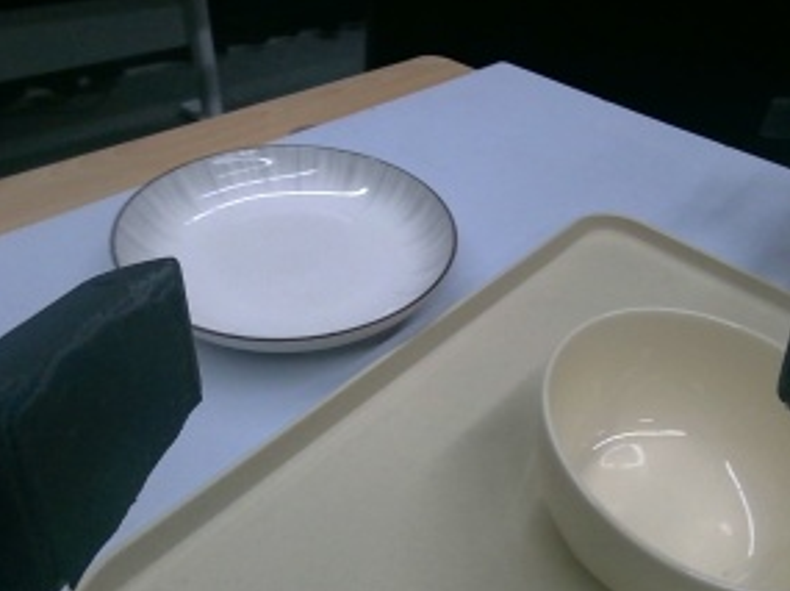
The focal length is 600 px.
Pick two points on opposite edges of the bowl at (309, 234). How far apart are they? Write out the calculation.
Actual size ≈ 17.6 cm
Opposite edges: (112, 248), (455, 248)
Apparent size = 455 - 112 = 343 px
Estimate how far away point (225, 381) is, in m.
0.282
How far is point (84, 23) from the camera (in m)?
1.500
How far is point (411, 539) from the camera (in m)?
0.231
